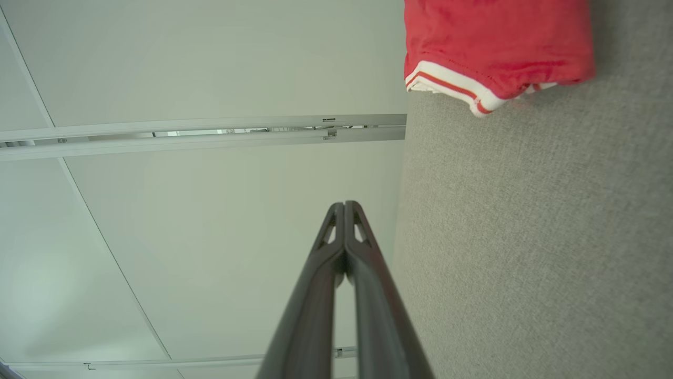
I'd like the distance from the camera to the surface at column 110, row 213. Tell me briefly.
Depth: 76.5 cm.

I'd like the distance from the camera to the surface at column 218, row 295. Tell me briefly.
Depth: 94.2 cm.

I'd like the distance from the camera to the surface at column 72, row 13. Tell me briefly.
Depth: 55.8 cm.

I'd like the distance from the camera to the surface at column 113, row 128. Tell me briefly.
Depth: 65.9 cm.

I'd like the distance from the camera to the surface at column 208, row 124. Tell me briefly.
Depth: 68.3 cm.

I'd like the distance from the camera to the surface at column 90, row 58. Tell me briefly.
Depth: 60.2 cm.

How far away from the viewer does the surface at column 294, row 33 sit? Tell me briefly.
Maybe 62.0 cm.

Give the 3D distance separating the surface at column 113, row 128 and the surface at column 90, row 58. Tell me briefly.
Just about 16.9 cm.

